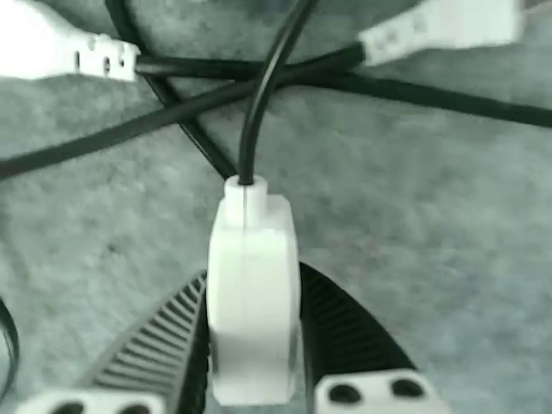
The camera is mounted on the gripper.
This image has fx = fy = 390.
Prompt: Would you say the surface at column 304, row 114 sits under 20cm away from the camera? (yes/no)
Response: Yes.

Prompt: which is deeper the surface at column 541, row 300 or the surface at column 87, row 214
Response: The surface at column 541, row 300 is the more distant one.

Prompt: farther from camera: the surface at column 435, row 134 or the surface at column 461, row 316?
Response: That's the surface at column 461, row 316.

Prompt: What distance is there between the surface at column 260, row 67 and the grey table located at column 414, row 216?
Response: Somewhere around 7.5cm.

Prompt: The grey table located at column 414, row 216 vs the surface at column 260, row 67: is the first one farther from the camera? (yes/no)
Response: Yes.

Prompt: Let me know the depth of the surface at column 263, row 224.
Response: It's 10.3cm away.

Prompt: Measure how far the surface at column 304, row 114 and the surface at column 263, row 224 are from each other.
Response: Roughly 4.1cm in a straight line.

